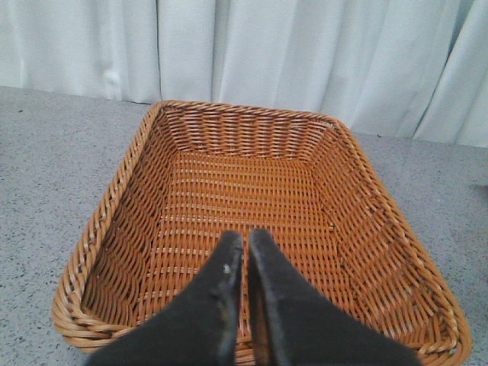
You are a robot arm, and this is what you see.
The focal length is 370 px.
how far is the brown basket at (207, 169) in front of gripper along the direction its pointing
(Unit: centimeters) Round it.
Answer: 32 centimeters
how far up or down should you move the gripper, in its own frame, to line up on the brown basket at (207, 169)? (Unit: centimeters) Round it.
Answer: down: 9 centimeters
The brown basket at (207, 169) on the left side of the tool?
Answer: yes
